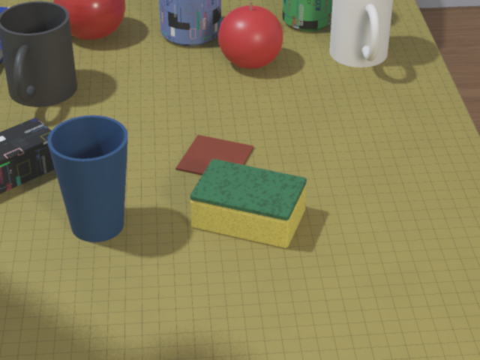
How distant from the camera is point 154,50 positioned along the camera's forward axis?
115.9cm

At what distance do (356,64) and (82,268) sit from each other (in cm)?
42.8

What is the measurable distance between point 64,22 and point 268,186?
0.301 metres

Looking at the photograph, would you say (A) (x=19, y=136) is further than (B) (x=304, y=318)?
Yes

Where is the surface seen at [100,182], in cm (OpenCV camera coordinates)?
(-11.8, 0.2, 84.3)

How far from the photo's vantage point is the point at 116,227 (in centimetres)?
89.1

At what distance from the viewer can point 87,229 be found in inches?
34.65

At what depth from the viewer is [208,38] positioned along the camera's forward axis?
1161 mm

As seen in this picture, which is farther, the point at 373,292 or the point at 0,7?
the point at 0,7

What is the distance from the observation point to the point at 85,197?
33.56 inches

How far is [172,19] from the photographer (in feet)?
3.757

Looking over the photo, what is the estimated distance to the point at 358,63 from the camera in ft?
3.696

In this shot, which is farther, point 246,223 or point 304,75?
point 304,75

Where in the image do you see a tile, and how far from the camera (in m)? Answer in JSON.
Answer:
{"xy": [211, 151], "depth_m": 0.997}

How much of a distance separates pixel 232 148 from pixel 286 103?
0.340 ft

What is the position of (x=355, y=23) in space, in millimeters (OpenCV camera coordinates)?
(127, -171, 1098)

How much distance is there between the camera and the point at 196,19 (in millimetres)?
1140

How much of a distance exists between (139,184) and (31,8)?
0.253 m

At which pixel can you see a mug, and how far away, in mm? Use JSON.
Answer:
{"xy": [360, 31], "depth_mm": 1102}
